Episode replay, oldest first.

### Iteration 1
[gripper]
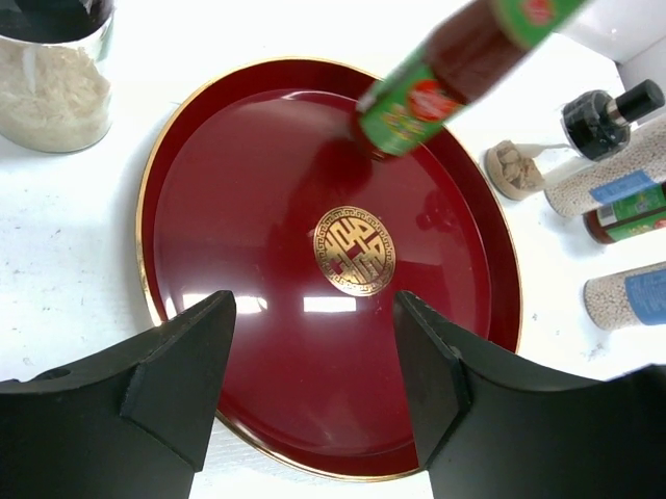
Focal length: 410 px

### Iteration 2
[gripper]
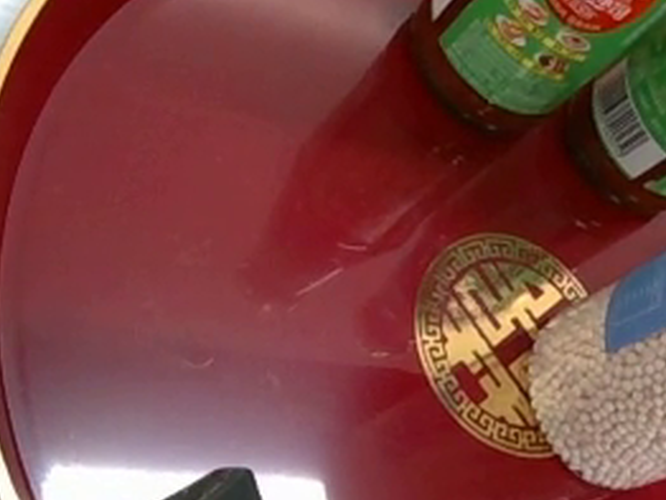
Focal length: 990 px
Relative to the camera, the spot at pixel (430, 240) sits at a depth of 291 mm.
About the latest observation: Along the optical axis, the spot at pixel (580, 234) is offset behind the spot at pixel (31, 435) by 97 mm.
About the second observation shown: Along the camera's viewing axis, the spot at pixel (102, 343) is 237 mm out.
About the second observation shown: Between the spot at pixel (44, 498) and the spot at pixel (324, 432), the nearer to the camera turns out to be the spot at pixel (44, 498).
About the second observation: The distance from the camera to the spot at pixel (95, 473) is 223 mm.
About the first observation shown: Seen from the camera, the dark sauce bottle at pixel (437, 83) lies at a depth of 238 mm.
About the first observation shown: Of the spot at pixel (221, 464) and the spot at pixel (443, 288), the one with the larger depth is the spot at pixel (443, 288).
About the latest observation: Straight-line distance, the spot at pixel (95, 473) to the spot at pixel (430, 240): 117 mm.
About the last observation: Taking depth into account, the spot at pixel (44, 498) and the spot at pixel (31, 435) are 14 mm apart.
